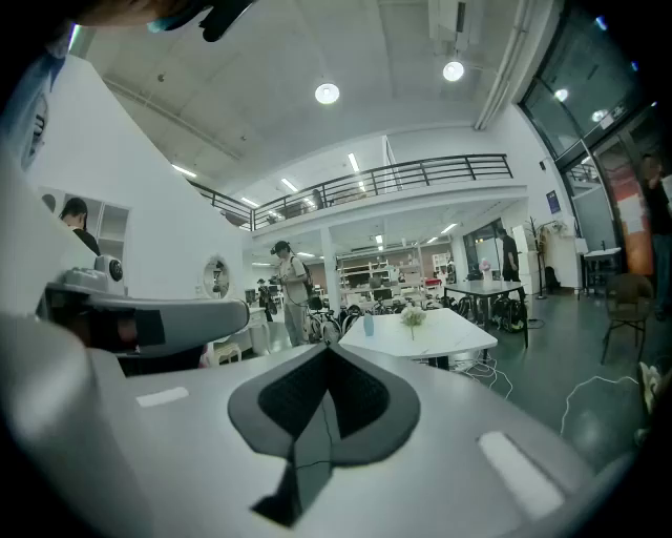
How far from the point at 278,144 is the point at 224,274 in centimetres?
442.3

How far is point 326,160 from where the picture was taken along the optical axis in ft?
17.391

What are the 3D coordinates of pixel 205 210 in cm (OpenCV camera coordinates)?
(-179.8, -79.0, 182.4)

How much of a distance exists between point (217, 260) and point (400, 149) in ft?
15.624

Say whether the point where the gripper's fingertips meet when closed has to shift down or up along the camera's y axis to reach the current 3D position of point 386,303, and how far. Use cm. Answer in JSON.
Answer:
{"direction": "down", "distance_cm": 70.6}

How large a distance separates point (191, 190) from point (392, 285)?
392.1 centimetres

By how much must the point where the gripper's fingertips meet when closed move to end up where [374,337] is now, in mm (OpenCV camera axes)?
(229, 328, 689)

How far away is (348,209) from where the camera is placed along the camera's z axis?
3515mm

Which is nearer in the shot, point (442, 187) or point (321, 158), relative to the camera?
point (442, 187)

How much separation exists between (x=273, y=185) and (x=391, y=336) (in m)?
7.447

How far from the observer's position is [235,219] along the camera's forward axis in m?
4.411

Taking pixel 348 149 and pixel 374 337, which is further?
pixel 348 149

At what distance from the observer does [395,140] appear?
3494 mm

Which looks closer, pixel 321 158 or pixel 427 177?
pixel 427 177

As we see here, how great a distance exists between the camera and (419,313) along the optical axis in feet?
2.714

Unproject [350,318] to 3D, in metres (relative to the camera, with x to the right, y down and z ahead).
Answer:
(0.281, 0.848, 2.499)

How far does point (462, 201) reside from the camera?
2.734 m

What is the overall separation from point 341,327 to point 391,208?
2.660 metres

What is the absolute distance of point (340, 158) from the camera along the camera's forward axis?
5251 millimetres

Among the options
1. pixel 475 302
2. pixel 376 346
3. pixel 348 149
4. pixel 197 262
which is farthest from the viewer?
pixel 348 149

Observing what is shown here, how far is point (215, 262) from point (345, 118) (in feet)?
15.558

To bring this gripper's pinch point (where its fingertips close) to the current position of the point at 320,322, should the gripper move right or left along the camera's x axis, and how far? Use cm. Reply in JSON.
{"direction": "left", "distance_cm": 20.9}

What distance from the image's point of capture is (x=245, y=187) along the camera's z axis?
16.823 feet

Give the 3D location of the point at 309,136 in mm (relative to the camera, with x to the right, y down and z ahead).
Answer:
(-685, -3796, 3840)

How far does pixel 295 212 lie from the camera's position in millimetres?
4360

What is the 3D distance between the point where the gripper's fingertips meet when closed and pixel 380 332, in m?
0.858

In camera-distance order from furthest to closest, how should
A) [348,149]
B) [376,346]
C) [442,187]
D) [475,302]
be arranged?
[348,149]
[442,187]
[475,302]
[376,346]
